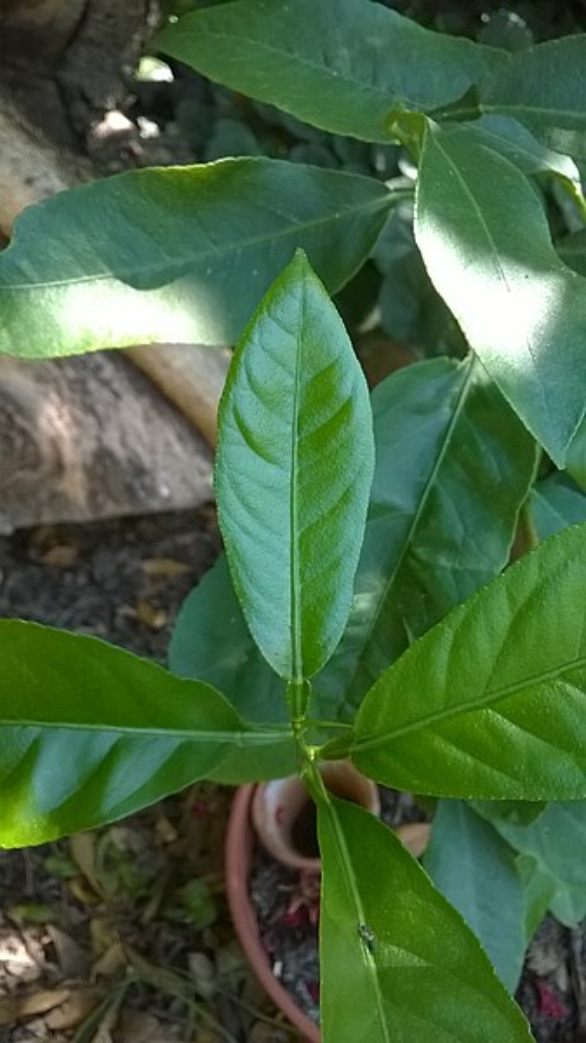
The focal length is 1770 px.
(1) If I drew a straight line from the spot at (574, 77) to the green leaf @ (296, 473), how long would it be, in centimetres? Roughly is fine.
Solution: 18 centimetres
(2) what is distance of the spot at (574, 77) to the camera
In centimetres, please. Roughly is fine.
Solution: 53 centimetres
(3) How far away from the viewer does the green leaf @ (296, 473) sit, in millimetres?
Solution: 434 millimetres
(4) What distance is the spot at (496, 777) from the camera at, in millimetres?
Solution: 416 millimetres
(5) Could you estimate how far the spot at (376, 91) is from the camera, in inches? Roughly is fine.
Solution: 22 inches
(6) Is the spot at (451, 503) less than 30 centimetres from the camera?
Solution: No
